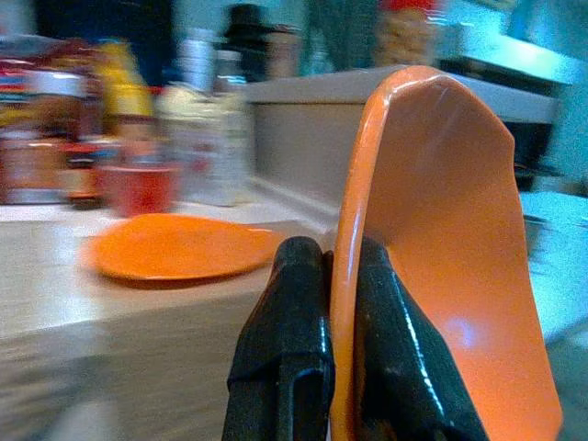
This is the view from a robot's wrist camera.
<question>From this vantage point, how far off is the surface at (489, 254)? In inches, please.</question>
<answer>6.7 in</answer>
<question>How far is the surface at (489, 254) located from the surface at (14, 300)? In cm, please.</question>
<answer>34.0 cm</answer>
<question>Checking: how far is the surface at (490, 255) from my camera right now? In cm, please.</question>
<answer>17.1 cm</answer>
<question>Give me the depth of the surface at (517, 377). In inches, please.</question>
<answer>6.7 in</answer>
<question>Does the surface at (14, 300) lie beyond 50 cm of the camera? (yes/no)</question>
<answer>No</answer>
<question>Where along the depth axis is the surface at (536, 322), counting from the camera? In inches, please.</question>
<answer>6.9 in</answer>
